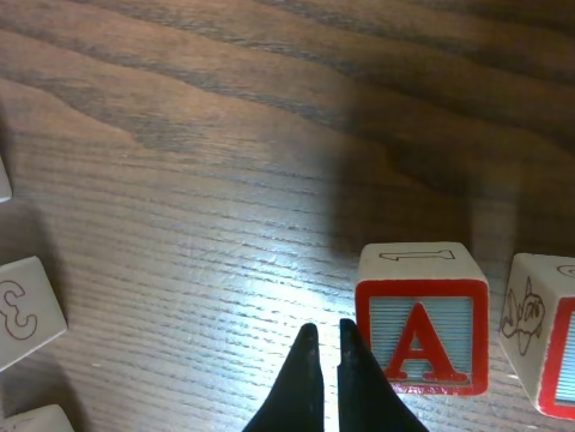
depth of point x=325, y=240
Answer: It's about 11.9 centimetres away.
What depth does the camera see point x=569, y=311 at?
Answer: I'd estimate 8.1 centimetres.
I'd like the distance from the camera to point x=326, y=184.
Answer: It's 11.5 centimetres away.
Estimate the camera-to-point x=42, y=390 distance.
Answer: Estimated at 15.9 centimetres.
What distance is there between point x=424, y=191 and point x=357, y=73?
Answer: They're about 3.8 centimetres apart.
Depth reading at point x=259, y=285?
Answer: 12.7 centimetres from the camera.
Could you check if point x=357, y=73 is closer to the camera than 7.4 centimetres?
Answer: no
